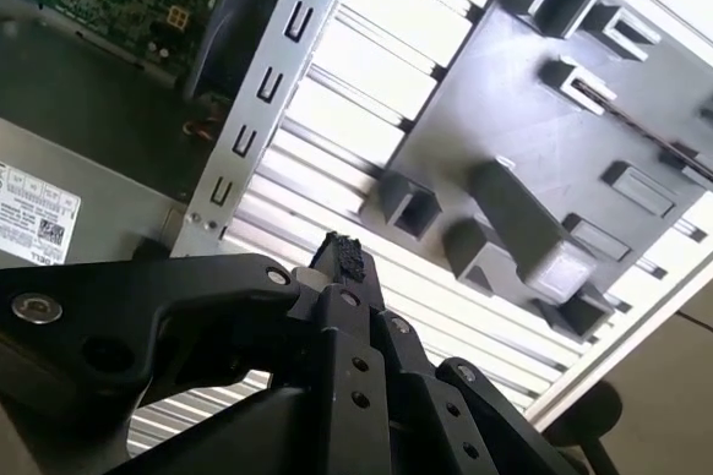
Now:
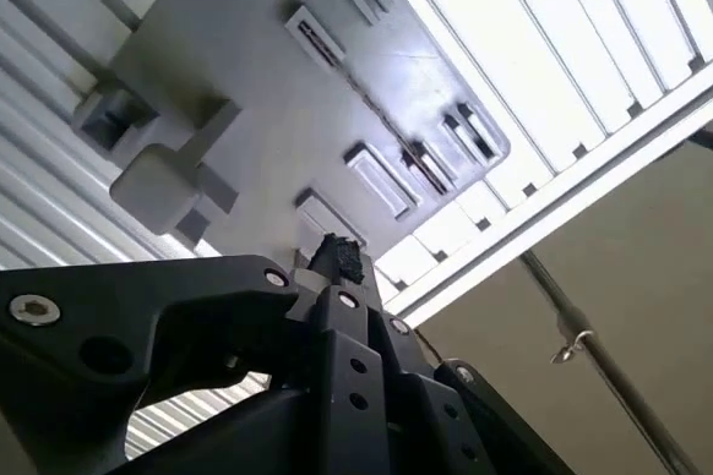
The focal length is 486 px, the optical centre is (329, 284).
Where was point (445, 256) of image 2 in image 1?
[702, 235]
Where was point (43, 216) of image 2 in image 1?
hidden
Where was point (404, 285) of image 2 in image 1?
[665, 273]
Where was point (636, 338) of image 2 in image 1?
out of view
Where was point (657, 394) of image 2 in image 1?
out of view
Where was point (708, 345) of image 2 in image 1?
out of view
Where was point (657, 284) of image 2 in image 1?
out of view
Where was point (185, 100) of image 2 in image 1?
[457, 173]
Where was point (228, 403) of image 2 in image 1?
hidden
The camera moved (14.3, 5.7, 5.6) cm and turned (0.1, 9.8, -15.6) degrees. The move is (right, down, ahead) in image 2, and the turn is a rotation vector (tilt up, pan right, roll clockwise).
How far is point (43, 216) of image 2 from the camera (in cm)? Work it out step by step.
Match in image 1: hidden, so can't triangulate
Estimated depth: about 35.8 cm
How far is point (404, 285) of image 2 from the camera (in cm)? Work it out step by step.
Match in image 1: (665, 273)
Lens distortion: small
With the camera's turn undone = (665, 273) rotated by (-0.1, -9.8, 15.6) degrees = (547, 347)
Disparity in x = 547 - 404 = 143 px
Pixels from centre = 547 - 329 = 218 px
Depth = (focal length * move right - pixels from centre * move ahead) / disparity = (486 * 14.3 - 218 * 5.6) / 143 = (6949.8 - 1220.8) / 143 = 5729 / 143 = 40.1 cm
